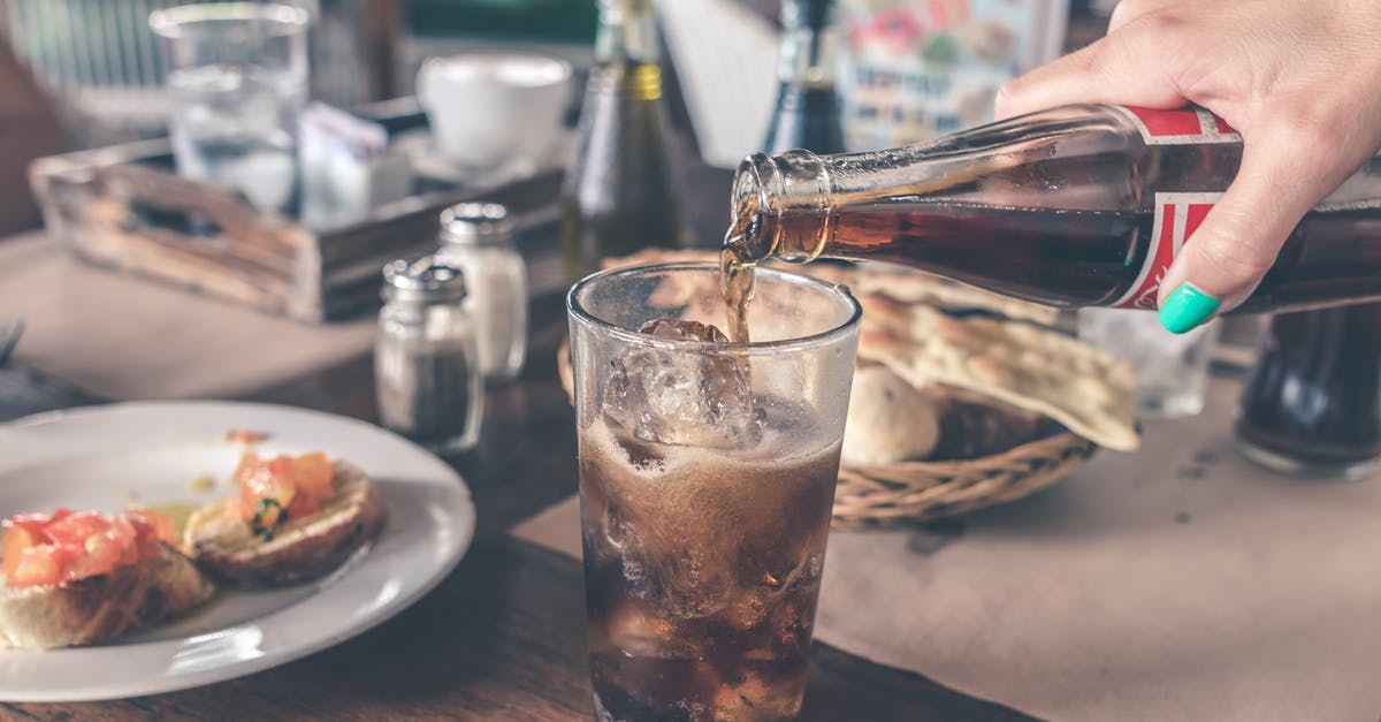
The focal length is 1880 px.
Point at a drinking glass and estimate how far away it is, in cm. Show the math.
Position in the image: (707, 487)
Edge pixels: (695, 715), (716, 267)
Span in the image = √((716 - 695)² + (715 - 267)²) = 448 px
Physical span ≈ 14.6 cm
Distance from the camera = focal length · physical span / span in the image = 1880 · 14.6 / 448 = 61.3 cm
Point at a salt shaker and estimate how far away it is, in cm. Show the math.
Position in the image: (428, 356)
Edge pixels: (417, 260), (440, 451)
Span in the image = √((440 - 417)² + (451 - 260)²) = 192 px
Physical span ≈ 8.5 cm
Distance from the camera = focal length · physical span / span in the image = 1880 · 8.5 / 192 = 83.2 cm
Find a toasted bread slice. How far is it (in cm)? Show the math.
Position in the image: (289, 538)
Edge pixels: (193, 557), (384, 513)
Span in the image = √((384 - 193)² + (557 - 513)²) = 196 px
Physical span ≈ 7.4 cm
Distance from the camera = focal length · physical span / span in the image = 1880 · 7.4 / 196 = 71.0 cm
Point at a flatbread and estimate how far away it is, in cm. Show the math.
Position in the image: (1006, 366)
Edge pixels: (864, 320), (1135, 408)
Span in the image = √((1135 - 864)² + (408 - 320)²) = 285 px
Physical span ≈ 12.2 cm
Distance from the camera = focal length · physical span / span in the image = 1880 · 12.2 / 285 = 80.5 cm
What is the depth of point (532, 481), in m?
0.81
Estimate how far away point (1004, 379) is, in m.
0.79
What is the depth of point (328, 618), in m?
0.67
